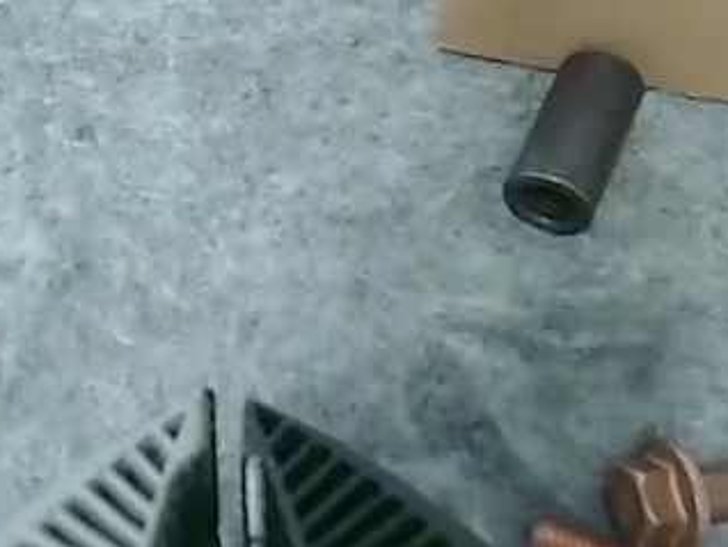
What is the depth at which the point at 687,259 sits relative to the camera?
200 millimetres

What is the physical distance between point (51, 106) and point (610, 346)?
11.6 centimetres

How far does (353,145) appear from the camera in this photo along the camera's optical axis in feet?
0.665

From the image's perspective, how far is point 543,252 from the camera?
197mm

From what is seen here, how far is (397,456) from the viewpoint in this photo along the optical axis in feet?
0.585

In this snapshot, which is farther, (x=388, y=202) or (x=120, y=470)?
(x=388, y=202)

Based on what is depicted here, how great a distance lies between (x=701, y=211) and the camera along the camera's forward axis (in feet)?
0.672

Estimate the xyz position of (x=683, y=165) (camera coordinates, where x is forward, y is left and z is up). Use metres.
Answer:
(0.210, -0.064, 0.022)

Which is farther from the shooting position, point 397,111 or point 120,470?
point 397,111

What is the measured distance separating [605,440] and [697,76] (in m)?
0.080

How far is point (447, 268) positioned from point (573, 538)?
54 millimetres

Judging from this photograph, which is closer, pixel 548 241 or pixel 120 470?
pixel 120 470

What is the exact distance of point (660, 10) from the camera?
20.0 centimetres

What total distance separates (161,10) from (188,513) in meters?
0.130

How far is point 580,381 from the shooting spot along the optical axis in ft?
0.614

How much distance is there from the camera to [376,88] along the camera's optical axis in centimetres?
20.9

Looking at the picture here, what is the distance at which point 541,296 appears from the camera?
19.3 cm

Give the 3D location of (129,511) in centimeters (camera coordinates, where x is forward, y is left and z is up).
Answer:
(10.6, 2.4, -2.4)

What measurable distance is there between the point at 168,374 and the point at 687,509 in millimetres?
89

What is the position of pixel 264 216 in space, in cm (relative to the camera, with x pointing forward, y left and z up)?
(19.5, 1.9, 1.1)

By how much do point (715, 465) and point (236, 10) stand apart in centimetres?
12.8
